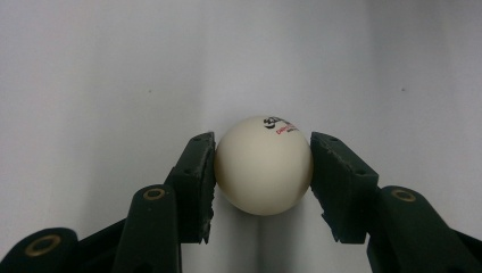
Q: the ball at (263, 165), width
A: about 3.3 cm
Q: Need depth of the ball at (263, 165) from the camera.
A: about 7.2 cm
